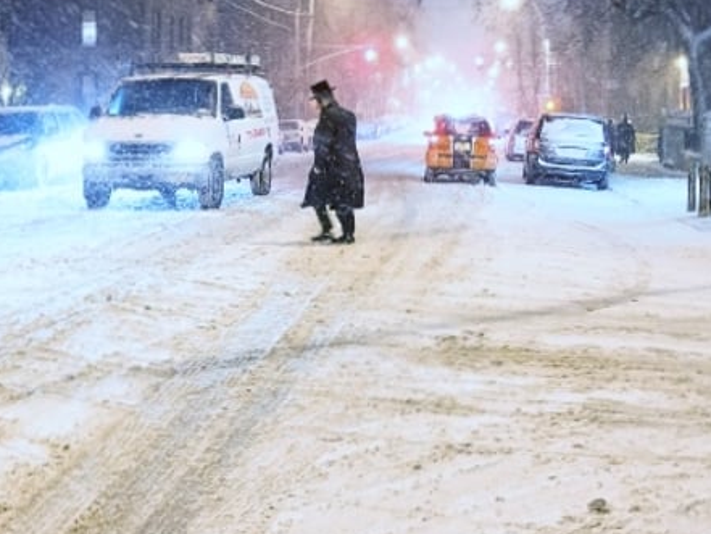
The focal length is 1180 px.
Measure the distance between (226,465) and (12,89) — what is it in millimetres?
51714

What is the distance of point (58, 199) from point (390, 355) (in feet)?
48.0

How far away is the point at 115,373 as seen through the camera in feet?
24.4

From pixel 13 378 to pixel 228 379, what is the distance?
1.32m

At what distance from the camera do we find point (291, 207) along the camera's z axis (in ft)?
64.3

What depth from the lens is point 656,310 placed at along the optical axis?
10279 millimetres

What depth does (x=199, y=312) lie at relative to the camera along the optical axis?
963 centimetres

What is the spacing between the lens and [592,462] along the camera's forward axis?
19.2 ft

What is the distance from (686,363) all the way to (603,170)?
19.6 metres

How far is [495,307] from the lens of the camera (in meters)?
10.2

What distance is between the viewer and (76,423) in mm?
6307

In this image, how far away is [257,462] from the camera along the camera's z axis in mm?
5712

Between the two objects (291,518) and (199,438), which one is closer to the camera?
(291,518)

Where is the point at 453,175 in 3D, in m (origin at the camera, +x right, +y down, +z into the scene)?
(2.31, -2.23, 28.60)

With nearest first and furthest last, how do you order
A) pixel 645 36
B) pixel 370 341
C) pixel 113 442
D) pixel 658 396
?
pixel 113 442, pixel 658 396, pixel 370 341, pixel 645 36

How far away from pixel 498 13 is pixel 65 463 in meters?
52.2

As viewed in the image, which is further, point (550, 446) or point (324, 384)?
point (324, 384)

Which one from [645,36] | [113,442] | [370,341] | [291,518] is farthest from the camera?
[645,36]

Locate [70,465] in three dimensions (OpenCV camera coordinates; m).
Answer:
(-1.36, 0.94, 5.59)

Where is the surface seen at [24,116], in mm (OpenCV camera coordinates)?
(-7215, -3260, 25043)

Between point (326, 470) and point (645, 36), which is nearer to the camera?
point (326, 470)

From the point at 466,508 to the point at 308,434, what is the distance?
130 centimetres

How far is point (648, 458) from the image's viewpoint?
5934mm
